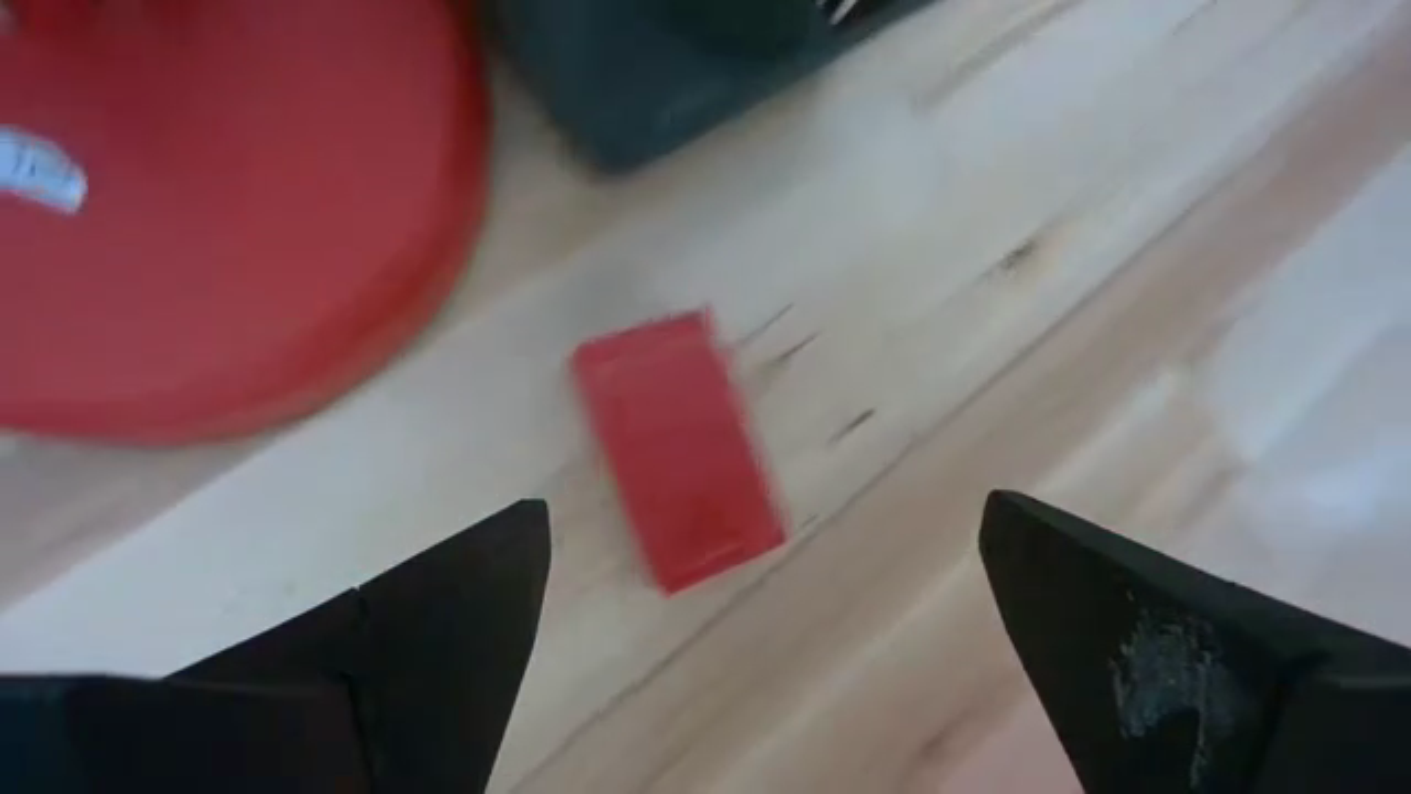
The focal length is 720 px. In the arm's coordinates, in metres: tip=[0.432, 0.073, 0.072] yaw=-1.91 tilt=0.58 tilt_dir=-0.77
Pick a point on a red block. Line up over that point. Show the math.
Red block: pixel (677, 448)
Where the gripper would land: (685, 528)
Error right in the picture: about -0.002 m
Error up in the picture: about 0.020 m
Picture right, in the arm's axes = (cos(yaw), sin(yaw)) = (cos(-1.91), sin(-1.91)) = (-0.333, -0.943)
Picture up, in the arm's axes = (-sin(yaw), cos(yaw)) = (0.943, -0.333)
Move = error right * picture right + error up * picture up = -0.002 * (-0.333, -0.943) + 0.020 * (0.943, -0.333) = (0.020, -0.005) m
New position = tip + move = (0.432, 0.073) + (0.020, -0.005) = (0.452, 0.068) m
Distance to move = sqrt(0.020^2 + (-0.005)^2) = 0.021 m
Lined up before moving (within 0.02 m)? 0.021 >= 0.02, so no
